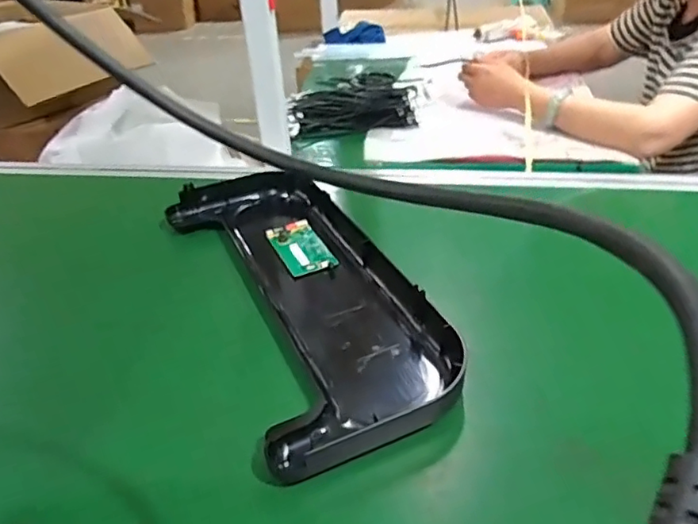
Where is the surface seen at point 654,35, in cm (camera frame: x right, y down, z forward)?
(60.0, -44.5, 114.3)

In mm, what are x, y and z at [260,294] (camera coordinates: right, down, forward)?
(-103, 37, 659)

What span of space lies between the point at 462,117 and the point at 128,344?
70.7cm

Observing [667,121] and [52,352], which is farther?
[667,121]

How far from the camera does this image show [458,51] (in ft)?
4.816

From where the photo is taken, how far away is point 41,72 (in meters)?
1.764

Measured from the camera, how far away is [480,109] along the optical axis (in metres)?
1.082

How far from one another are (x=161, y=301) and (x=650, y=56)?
1.065 m

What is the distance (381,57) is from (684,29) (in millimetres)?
661

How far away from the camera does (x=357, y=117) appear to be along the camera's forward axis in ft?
3.493

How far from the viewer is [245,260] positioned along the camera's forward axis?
0.716m

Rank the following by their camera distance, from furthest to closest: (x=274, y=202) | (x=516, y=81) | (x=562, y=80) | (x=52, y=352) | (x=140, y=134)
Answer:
(x=140, y=134), (x=562, y=80), (x=516, y=81), (x=274, y=202), (x=52, y=352)

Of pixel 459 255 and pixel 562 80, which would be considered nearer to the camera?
pixel 459 255

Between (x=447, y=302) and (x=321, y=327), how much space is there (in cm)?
30.6

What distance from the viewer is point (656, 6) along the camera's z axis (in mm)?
1117

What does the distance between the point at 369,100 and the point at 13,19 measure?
1.796 meters

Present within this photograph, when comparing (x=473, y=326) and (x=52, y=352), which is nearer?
(x=52, y=352)

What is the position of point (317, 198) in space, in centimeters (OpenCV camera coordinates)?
(-4.4, -8.8, 79.7)

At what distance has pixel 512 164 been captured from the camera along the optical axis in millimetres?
912

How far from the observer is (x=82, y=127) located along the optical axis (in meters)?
1.414

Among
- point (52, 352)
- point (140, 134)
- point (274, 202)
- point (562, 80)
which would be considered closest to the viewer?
point (52, 352)

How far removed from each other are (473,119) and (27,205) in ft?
2.701

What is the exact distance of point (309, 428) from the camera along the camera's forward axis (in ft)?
1.650
